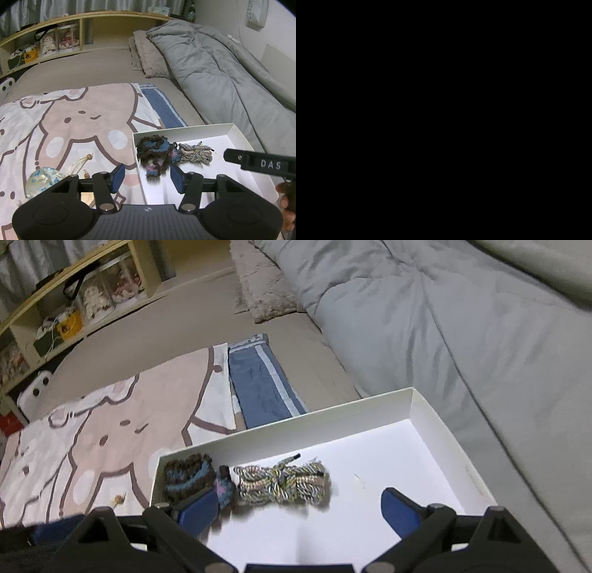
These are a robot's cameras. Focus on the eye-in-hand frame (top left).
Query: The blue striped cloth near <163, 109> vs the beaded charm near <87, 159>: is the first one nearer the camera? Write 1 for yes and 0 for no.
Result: 0
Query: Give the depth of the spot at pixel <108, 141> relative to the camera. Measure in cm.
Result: ~32.7 cm
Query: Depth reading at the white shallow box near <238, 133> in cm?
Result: ~35.5 cm
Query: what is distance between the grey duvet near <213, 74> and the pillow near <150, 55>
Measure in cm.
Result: ~33.3 cm
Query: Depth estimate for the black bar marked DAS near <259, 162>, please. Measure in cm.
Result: ~9.7 cm
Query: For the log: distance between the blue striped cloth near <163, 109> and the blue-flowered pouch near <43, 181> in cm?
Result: ~38.6 cm
